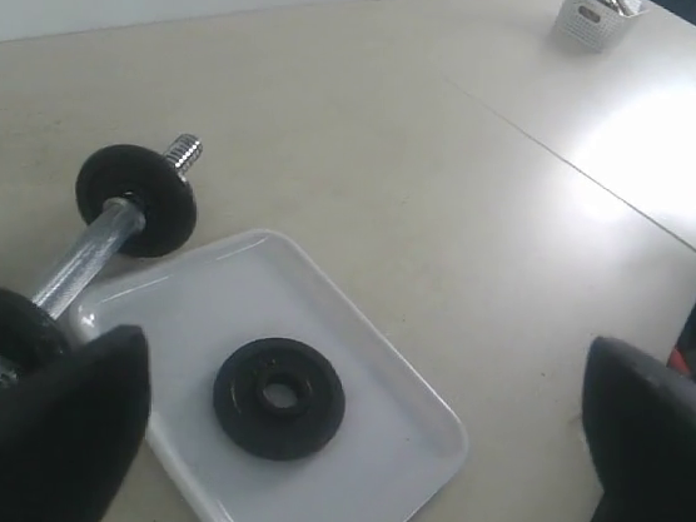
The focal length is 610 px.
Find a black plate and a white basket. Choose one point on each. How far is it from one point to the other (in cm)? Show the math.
Black plate: pixel (279, 398), depth ~ 43.2 cm
White basket: pixel (597, 8), depth ~ 121.8 cm
Offset across the image ~ 74.4 cm
Depth offset = 121.8 - 43.2 = 78.6 cm
Distance = sqrt(offset across the image**2 + depth offset**2) = sqrt(74.4**2 + 78.6**2) = 108.2 cm
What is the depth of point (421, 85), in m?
0.886
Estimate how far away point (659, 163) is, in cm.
93.6
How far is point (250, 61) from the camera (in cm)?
78.2
